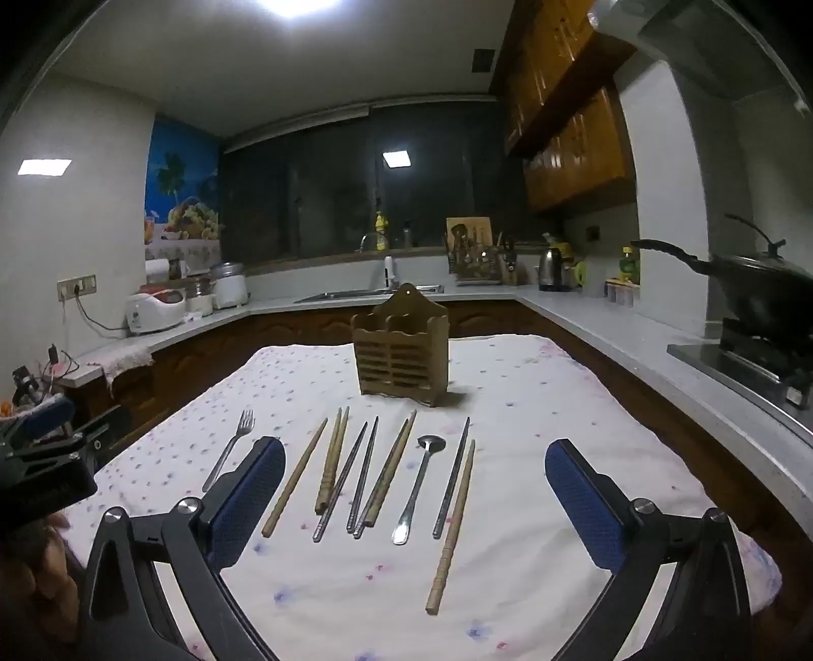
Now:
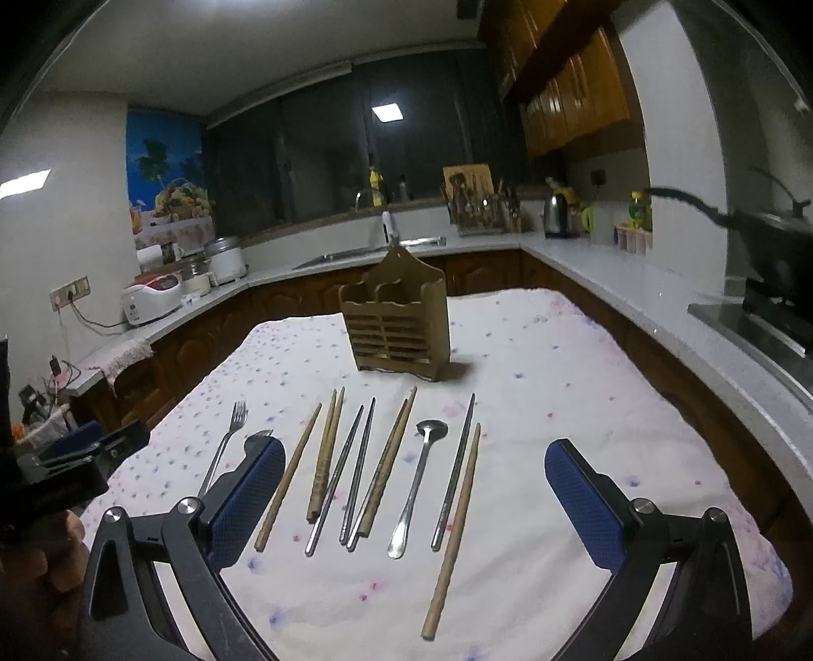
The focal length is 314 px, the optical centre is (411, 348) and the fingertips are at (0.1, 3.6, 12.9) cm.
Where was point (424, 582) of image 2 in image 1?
[427, 564]
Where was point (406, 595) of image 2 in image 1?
[410, 575]
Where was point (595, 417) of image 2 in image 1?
[580, 437]
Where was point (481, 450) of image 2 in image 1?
[476, 461]
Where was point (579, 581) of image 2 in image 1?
[573, 564]
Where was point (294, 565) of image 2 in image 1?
[301, 549]
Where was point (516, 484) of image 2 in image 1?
[510, 488]
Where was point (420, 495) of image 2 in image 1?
[421, 494]
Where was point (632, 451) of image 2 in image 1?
[614, 465]
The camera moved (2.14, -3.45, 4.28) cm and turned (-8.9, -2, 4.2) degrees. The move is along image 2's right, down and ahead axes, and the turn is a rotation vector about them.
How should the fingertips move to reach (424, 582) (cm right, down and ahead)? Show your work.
Same point in image 1: (427, 564)
Lens distortion: too large to triangulate
Estimated depth: about 17.4 cm
Right of the camera: about 0.9 cm
Down from the camera: about 16.4 cm
From the fingertips = (right, down, depth) - fingertips = (0.9, 16.4, 17.4) - (0.1, 3.6, 12.9) = (0.8, 12.8, 4.5) cm
Between the fingers? no
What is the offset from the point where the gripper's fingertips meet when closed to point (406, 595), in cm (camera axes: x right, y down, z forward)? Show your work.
Same point in image 1: (410, 575)
Lens distortion: too large to triangulate
Estimated depth: about 16.5 cm
Right of the camera: about -0.3 cm
Down from the camera: about 16.9 cm
From the fingertips = (right, down, depth) - fingertips = (-0.3, 16.9, 16.5) - (0.1, 3.6, 12.9) = (-0.4, 13.3, 3.6) cm
Between the fingers? no
